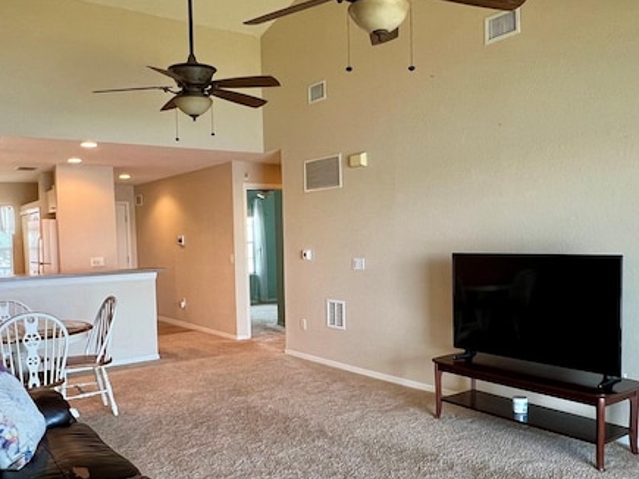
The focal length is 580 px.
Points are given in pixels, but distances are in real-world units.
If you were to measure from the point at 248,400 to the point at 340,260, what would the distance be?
5.95 ft

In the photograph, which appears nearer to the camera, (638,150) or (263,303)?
(638,150)

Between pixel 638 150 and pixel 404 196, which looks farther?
pixel 404 196

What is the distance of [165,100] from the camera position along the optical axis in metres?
6.39

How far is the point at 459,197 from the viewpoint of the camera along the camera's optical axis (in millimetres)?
4772

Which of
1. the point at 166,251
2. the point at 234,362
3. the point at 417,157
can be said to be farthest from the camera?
the point at 166,251

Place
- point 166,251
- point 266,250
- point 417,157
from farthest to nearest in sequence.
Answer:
point 266,250, point 166,251, point 417,157

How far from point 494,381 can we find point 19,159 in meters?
6.14

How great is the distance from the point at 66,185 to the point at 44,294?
210 cm

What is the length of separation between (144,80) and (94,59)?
0.52m

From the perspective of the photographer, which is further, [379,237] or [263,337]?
[263,337]

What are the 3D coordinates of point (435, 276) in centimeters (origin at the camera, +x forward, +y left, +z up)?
(502, -101, -33)

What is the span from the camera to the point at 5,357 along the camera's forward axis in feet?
13.1

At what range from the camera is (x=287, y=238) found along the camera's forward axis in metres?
6.76

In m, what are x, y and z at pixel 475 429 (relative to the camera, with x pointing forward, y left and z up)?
(4.07, -1.12, -1.37)

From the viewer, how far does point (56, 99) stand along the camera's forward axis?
5.70m

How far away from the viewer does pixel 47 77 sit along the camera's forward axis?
18.5 ft

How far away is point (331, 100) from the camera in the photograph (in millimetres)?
6036

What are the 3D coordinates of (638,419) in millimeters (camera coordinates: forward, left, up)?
(3591, -2013, -1138)

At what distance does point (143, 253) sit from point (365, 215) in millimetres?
5672

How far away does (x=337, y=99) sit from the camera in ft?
19.6

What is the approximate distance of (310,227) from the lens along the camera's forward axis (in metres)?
6.38

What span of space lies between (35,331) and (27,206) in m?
6.56
